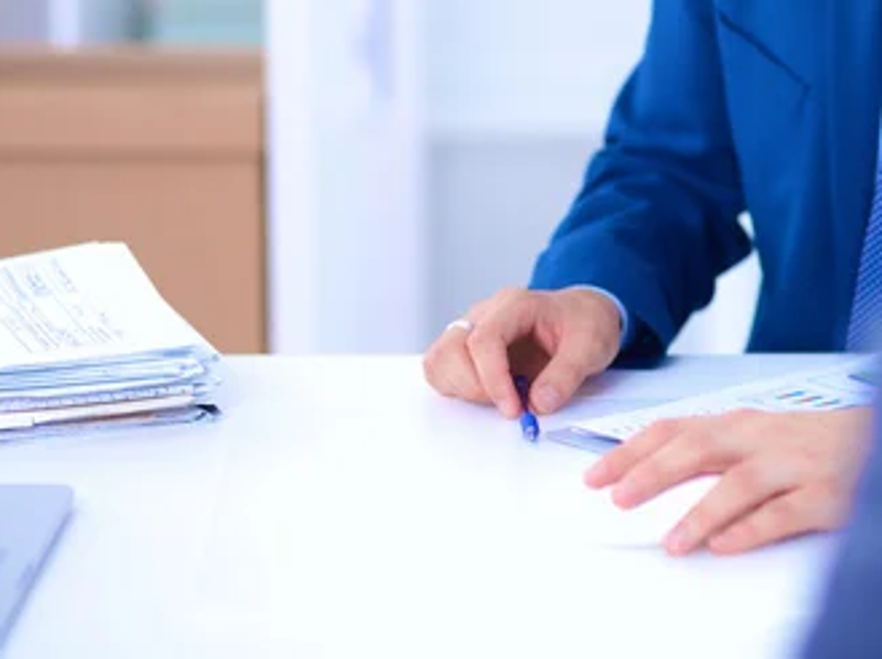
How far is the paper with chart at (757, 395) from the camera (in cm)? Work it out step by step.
Endpoints: (558, 441), (876, 369)
Physical size ≈ 20.3 cm
Apparent size = √((876 − 558)² + (441 − 369)²) = 326 px
Focal length ≈ 2080 px
Distance = focal length × physical size ÷ apparent size = 2080 × 20.3 ÷ 326 = 129.5 cm
